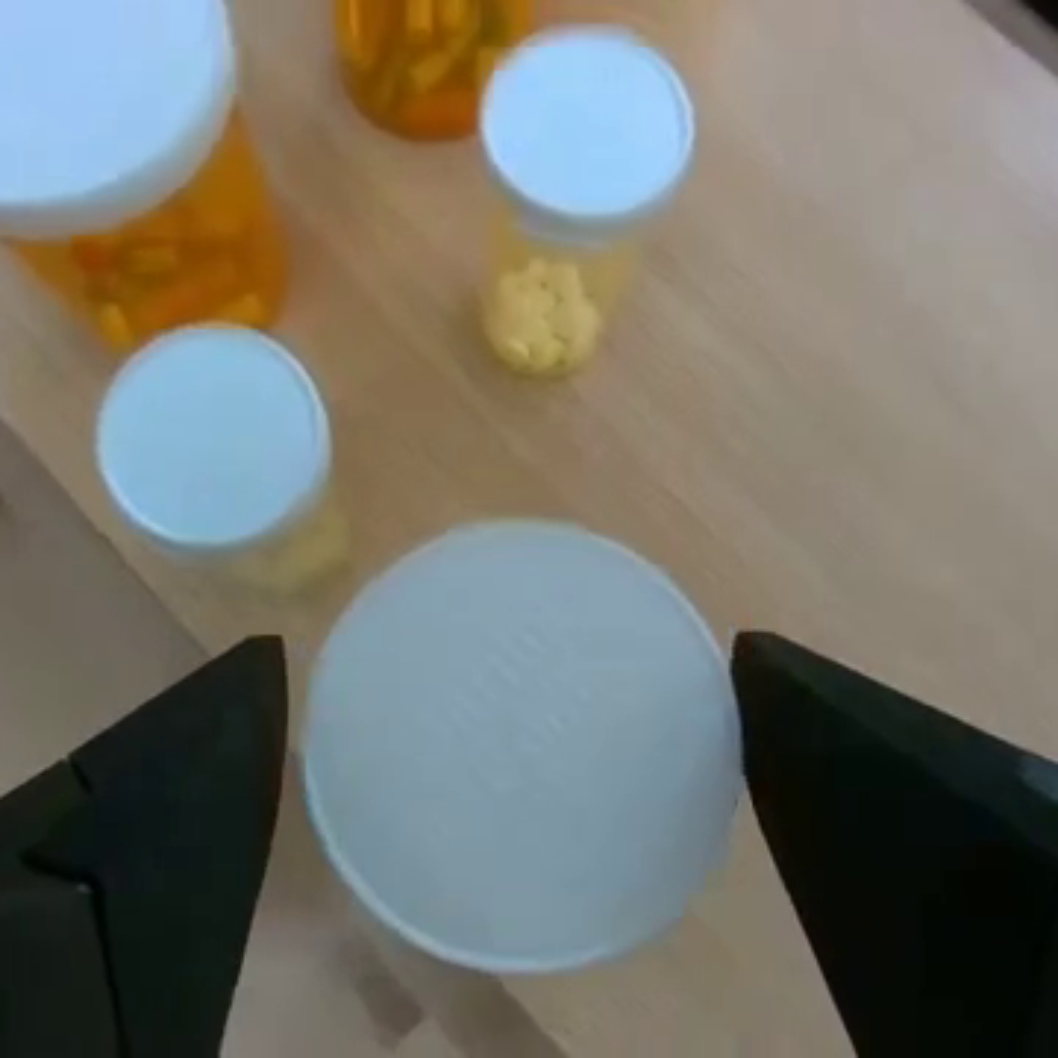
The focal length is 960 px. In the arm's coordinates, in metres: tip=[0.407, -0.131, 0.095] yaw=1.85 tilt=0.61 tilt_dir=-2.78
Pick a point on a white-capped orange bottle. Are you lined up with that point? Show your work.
White-capped orange bottle: pixel (518, 745)
Spot straight below the gripper: (535, 683)
Gap right in the picture ≈ -0.002 m
Gap up in the picture ≈ -0.007 m
Picture right, in the arm's axes = (cos(yaw), sin(yaw)) = (cos(1.85), sin(1.85)) = (-0.276, 0.961)
Picture up, in the arm's axes = (-sin(yaw), cos(yaw)) = (-0.961, -0.276)
Move = gap right × picture right + gap up × picture up = -0.002 × (-0.276, 0.961) + (-0.007) × (-0.961, -0.276) = (0.007, 0.000) m
Target = tip + move = (0.407, -0.131) + (0.007, 0.000) = (0.414, -0.131) m
Distance to move = √(0.007² + 0.000²) = 0.007 m
Lined up (within 0.02 m)? 0.007 < 0.02, so yes
